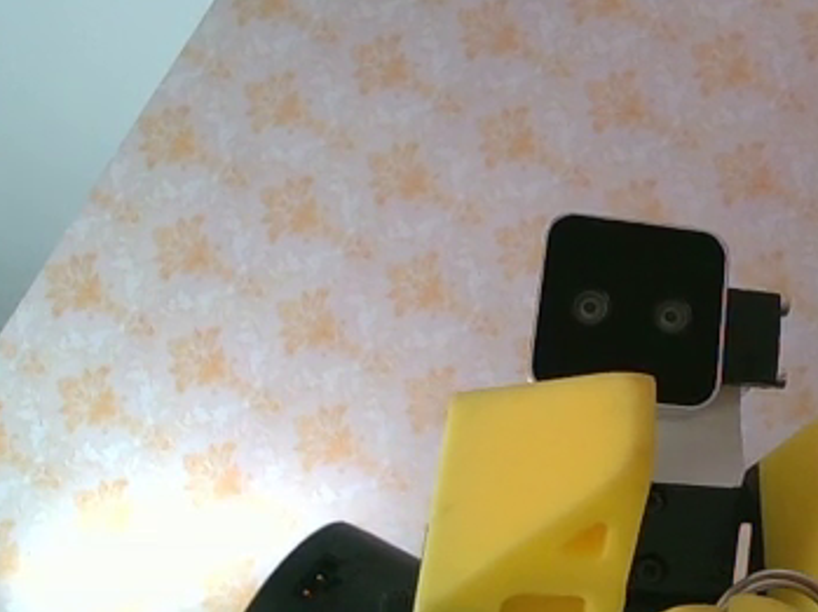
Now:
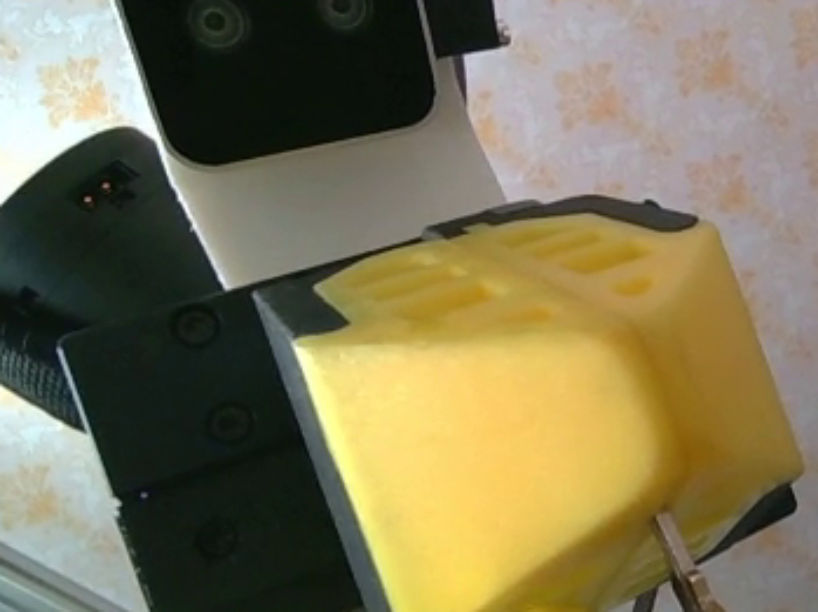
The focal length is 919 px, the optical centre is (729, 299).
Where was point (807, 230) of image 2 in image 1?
out of view
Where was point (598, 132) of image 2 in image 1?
hidden
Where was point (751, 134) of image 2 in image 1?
[814, 345]
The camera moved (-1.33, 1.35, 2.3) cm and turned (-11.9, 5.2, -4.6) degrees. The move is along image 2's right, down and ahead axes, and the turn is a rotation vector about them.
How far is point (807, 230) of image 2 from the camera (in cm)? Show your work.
In image 1: out of view, so can't triangulate
Estimated depth ≈ 73.2 cm
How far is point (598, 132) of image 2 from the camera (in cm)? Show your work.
In image 1: hidden, so can't triangulate
Estimated depth ≈ 70.7 cm
